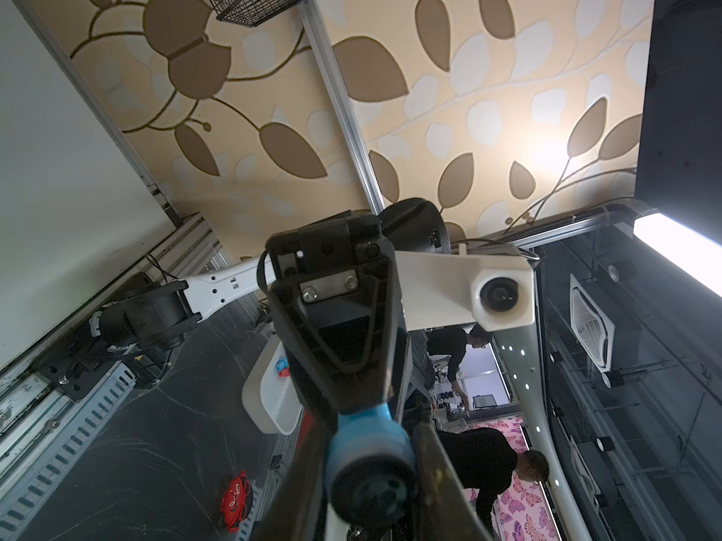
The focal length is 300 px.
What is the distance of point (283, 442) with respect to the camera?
76.2 cm

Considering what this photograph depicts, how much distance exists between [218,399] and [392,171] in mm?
559

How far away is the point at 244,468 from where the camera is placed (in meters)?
0.635

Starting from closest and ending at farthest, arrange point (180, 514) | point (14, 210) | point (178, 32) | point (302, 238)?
point (302, 238) < point (14, 210) < point (180, 514) < point (178, 32)

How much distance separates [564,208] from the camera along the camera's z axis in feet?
2.079

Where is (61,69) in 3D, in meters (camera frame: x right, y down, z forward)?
(-0.515, -0.324, 0.538)

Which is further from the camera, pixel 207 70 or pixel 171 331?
pixel 207 70

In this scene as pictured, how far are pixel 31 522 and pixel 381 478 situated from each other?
0.507 metres

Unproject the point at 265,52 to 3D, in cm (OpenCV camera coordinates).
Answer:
(-16.9, -36.2, 54.0)

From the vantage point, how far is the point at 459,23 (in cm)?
49.0

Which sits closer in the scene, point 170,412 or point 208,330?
point 170,412

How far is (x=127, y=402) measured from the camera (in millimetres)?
464

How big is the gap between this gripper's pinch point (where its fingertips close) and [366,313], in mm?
66

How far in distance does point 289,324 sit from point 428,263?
3.87 inches

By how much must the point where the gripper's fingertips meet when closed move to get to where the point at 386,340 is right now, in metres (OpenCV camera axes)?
(0.006, -0.025, 0.021)

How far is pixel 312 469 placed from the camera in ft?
0.207

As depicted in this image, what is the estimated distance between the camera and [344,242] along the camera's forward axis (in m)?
0.186

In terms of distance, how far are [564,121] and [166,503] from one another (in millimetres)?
908

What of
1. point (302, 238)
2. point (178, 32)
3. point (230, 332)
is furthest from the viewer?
point (230, 332)

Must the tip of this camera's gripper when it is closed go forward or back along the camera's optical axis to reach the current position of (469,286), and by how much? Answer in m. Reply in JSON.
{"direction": "forward", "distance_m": 0.091}

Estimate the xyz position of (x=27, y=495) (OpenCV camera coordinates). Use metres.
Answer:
(-0.367, 0.233, 0.347)

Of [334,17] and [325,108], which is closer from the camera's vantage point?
[334,17]

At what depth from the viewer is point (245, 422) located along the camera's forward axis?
670 mm

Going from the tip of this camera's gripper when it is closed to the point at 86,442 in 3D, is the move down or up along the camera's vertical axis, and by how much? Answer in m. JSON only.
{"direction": "down", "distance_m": 0.160}

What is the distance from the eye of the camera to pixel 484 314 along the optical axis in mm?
183

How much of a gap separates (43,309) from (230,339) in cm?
32.9

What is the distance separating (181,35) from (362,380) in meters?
0.683
